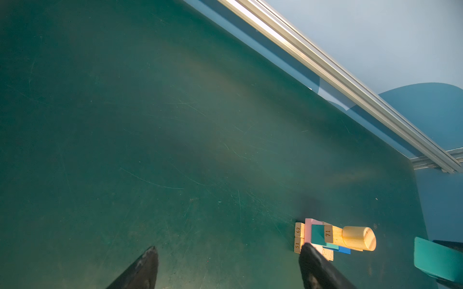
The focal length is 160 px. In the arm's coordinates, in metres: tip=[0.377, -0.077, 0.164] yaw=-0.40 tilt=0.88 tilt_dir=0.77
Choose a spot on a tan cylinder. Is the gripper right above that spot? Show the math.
Tan cylinder: pixel (359, 238)
Where the gripper would land: (180, 231)
Error right in the picture ≈ 0.238 m
Error up in the picture ≈ -0.011 m
Picture right, in the arm's axes = (cos(yaw), sin(yaw)) = (cos(-0.40), sin(-0.40)) = (0.921, -0.389)
Picture up, in the arm's axes = (-sin(yaw), cos(yaw)) = (0.389, 0.921)
Move = error right · picture right + error up · picture up = 0.238 · (0.921, -0.389) + (-0.011) · (0.389, 0.921) = (0.215, -0.103) m
Goal = tip + move = (0.377, -0.077) + (0.215, -0.103) = (0.592, -0.180) m
Length of the move = √(0.215² + (-0.103)²) = 0.238 m
Lined up (within 0.02 m)? 0.238 ≥ 0.02, so no
